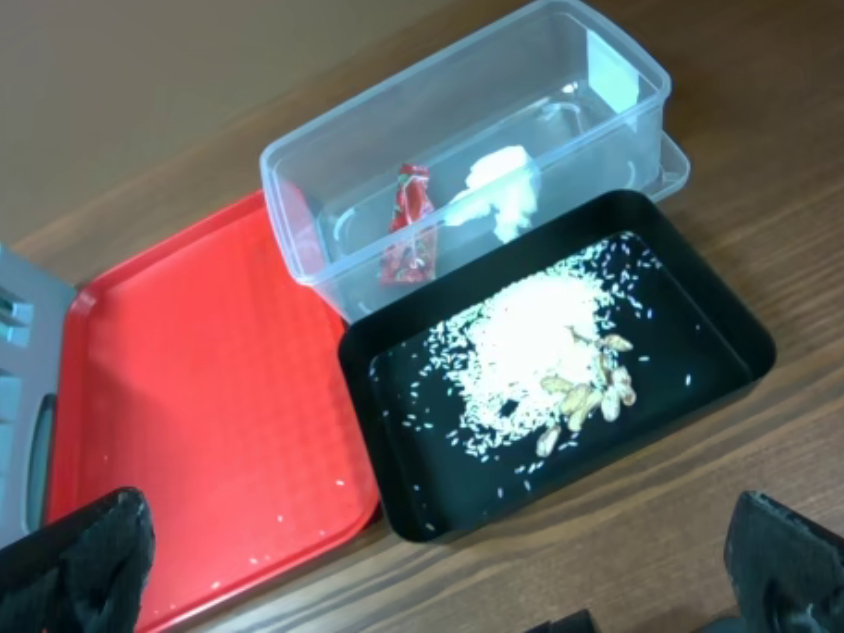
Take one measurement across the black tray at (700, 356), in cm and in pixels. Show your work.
Actual size ≈ 27.0 cm
Edge pixels: (369, 449), (714, 274)
Size in pixels = √((714 − 369)² + (449 − 274)²) = 387 px
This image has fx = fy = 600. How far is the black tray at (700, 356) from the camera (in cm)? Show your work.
Depth = focal length × actual size / size in pixels = 600 × 27.0 / 387 = 41.9 cm
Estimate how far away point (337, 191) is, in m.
0.597
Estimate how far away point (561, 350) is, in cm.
44.7
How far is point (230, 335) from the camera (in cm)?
57.1
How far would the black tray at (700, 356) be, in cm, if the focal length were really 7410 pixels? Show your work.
Depth = focal length × actual size / size in pixels = 7410 × 27.0 / 387 = 517.0 cm
